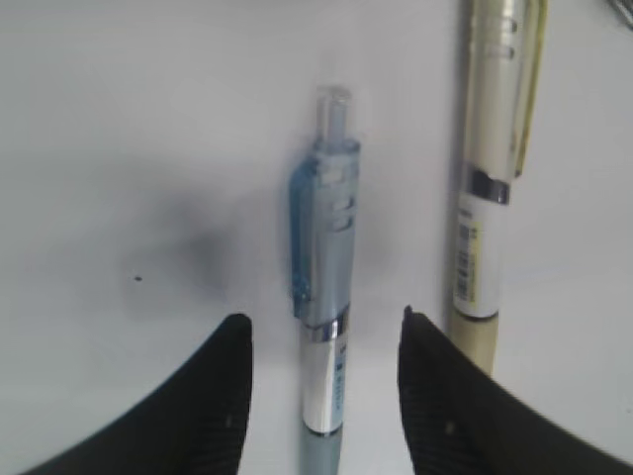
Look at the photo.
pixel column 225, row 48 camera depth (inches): 3.9
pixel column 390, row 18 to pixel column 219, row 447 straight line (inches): 3.5
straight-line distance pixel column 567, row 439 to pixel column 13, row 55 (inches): 4.6
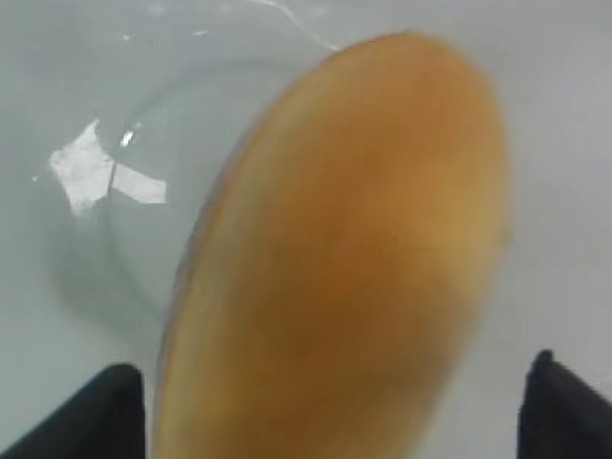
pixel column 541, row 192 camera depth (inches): 9.9
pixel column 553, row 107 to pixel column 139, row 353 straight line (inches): 6.2
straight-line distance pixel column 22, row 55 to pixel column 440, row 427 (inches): 6.9
